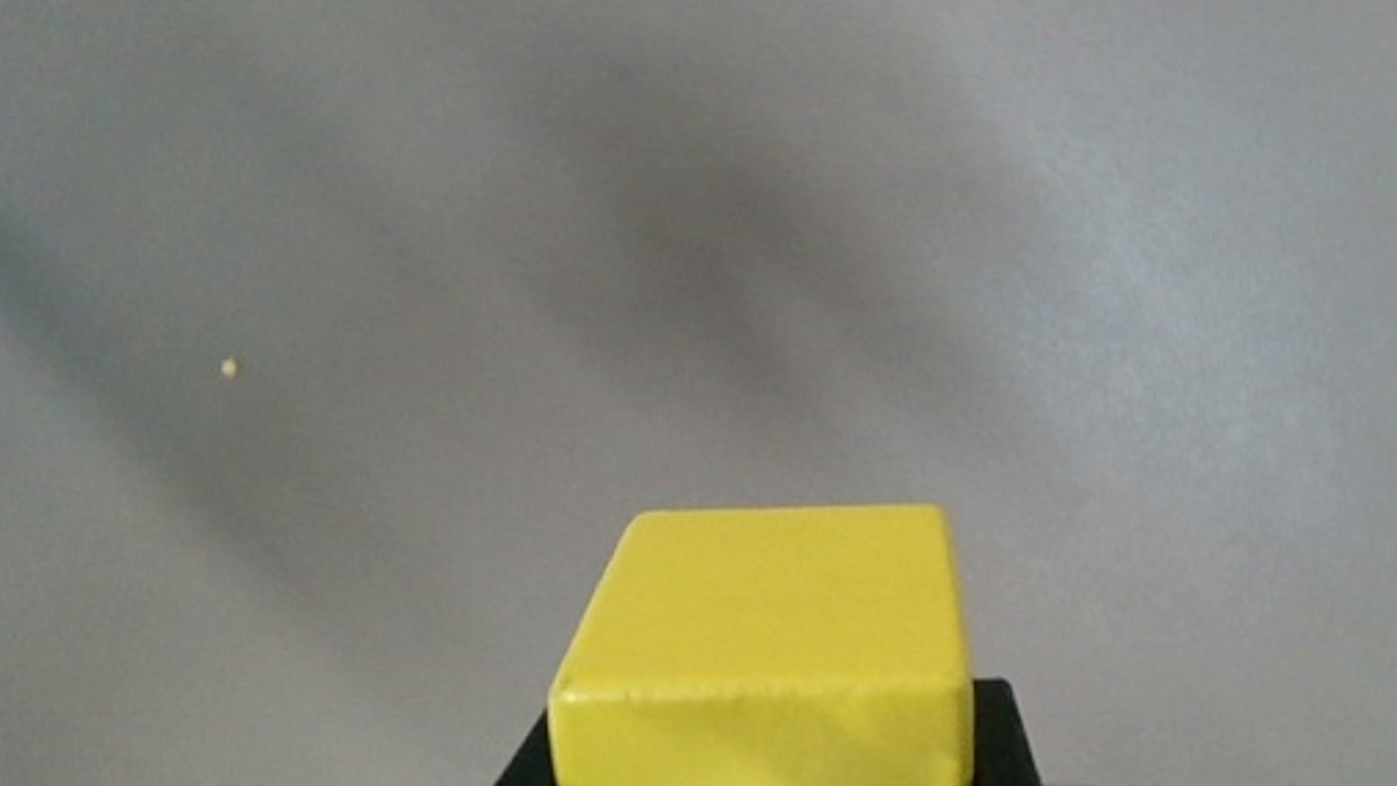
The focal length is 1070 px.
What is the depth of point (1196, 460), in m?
0.330
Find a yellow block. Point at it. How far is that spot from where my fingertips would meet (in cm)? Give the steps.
Where the fingertips would meet: pixel (782, 731), depth ≈ 16.4 cm
Yellow block: pixel (764, 682), depth ≈ 12.3 cm
Ahead = object depth - fingertip depth = 12.3 - 16.4 = -4.1 cm
Right of the fingertips ≈ 0.1 cm
Down from the fingertips ≈ -2.1 cm
Distance = sqrt(ahead^2 + right^2 + down^2) = sqrt((-4.1)^2 + 0.1^2 + (-2.1)^2) = 4.6 cm
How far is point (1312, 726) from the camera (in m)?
0.339
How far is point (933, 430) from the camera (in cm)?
33.6
